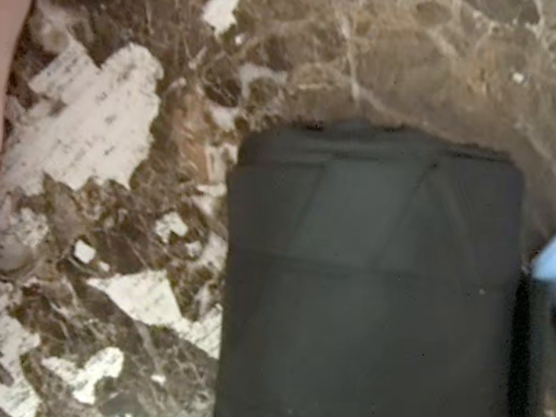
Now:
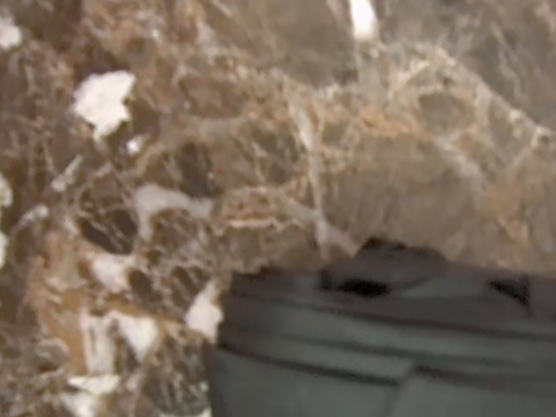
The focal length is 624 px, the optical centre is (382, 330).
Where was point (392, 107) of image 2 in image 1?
[399, 11]
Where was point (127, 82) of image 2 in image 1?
[235, 0]
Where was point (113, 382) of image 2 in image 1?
[224, 188]
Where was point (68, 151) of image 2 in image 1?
[198, 43]
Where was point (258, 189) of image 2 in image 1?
[315, 65]
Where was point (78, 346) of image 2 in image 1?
[203, 165]
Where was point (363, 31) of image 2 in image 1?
out of view
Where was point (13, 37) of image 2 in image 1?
out of view
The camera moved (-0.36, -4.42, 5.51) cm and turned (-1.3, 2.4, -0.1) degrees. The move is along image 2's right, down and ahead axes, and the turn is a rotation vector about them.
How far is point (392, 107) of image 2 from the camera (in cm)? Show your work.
Same point in image 1: (399, 11)
Lens distortion: small, but non-square pixels can throw off triangulation
Estimated depth ≈ 9.6 cm
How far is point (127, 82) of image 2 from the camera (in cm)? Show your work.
Same point in image 1: (235, 0)
Lens distortion: small, but non-square pixels can throw off triangulation
Estimated depth ≈ 9.6 cm
